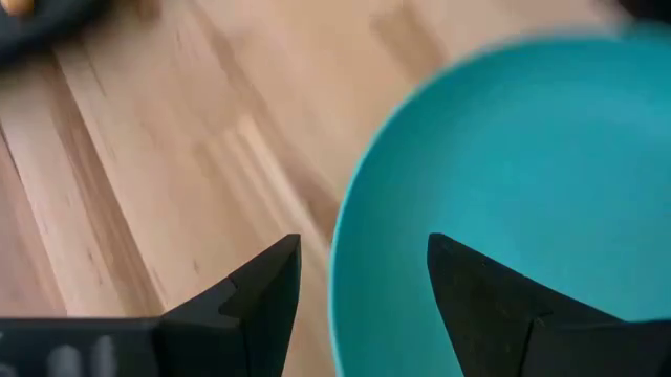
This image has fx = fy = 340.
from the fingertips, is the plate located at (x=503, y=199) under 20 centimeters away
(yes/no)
Yes
